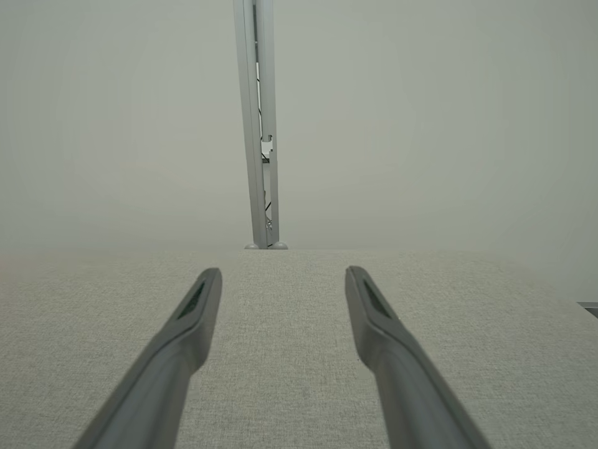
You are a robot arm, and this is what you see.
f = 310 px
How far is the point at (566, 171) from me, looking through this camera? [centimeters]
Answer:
Its depth is about 72.5 centimetres.
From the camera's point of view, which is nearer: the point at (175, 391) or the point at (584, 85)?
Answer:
The point at (175, 391).
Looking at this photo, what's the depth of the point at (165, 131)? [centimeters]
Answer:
I'd say 69.3 centimetres.
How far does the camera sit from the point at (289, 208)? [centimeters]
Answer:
Approximately 77.0 centimetres.
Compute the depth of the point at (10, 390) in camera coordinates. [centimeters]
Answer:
Roughly 21.9 centimetres from the viewpoint.
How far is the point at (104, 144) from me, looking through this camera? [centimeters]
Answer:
Its depth is about 69.8 centimetres.
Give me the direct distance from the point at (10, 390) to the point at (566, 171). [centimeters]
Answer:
roughly 101.5 centimetres
